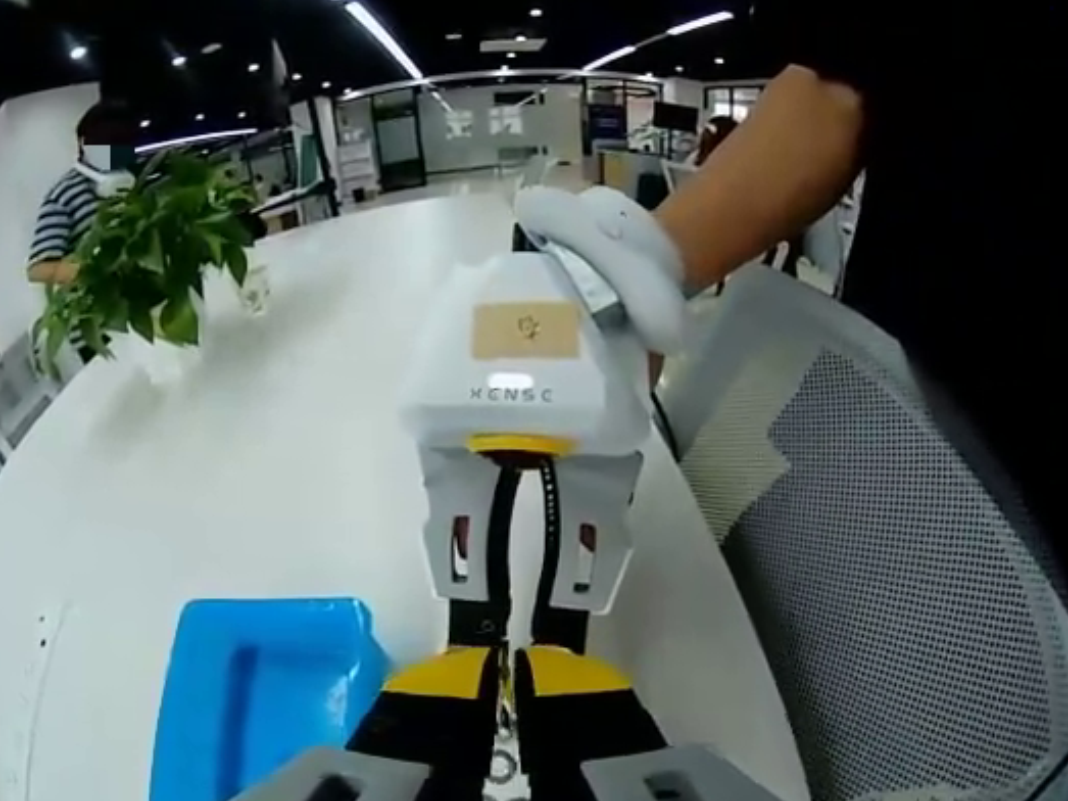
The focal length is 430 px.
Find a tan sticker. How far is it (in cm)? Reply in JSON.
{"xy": [542, 330], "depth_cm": 9.8}
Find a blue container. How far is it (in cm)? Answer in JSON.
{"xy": [274, 677], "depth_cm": 20.9}
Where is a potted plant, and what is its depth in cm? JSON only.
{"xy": [170, 225], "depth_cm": 35.9}
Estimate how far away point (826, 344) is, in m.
0.227
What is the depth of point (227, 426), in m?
0.413
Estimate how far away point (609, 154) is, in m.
4.105
